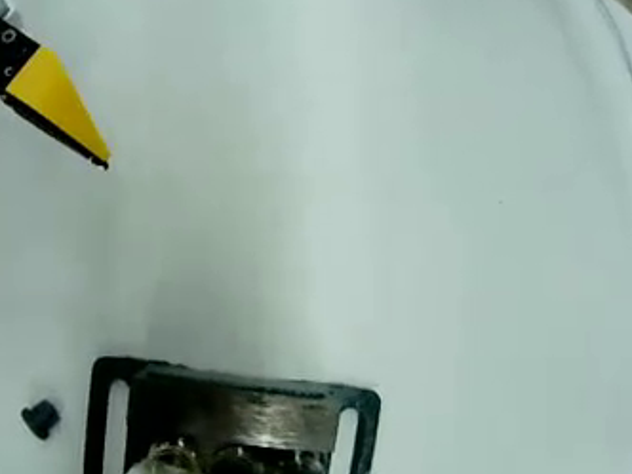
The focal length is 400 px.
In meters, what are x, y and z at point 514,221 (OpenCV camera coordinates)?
(0.124, -0.013, 0.230)

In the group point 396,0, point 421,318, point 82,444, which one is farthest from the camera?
point 396,0

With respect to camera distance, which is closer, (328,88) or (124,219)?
(124,219)

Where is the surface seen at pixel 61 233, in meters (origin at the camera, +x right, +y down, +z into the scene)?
(-0.127, -0.005, 0.176)

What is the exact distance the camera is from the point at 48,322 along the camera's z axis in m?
0.163

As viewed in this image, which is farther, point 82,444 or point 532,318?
point 532,318

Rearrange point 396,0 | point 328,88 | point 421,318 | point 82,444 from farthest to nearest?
point 396,0, point 328,88, point 421,318, point 82,444

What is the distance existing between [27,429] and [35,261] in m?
0.088

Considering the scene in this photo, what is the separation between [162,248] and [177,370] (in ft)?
0.202

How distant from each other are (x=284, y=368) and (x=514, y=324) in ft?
0.447

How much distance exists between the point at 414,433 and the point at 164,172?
0.185 m

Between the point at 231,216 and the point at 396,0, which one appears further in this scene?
the point at 396,0

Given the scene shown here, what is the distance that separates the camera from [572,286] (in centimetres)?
22.9

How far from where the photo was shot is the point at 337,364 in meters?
0.186

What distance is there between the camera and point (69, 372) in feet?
0.521

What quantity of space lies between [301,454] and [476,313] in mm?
127

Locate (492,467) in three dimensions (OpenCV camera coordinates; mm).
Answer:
(108, 123, 188)

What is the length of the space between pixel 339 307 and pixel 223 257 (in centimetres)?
6.1

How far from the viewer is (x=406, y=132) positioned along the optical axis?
0.751 feet

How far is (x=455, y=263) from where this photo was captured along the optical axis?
0.213m

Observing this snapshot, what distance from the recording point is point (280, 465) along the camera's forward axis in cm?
12.7

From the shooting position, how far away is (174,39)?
220 mm

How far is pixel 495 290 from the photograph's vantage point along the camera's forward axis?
21.4 centimetres
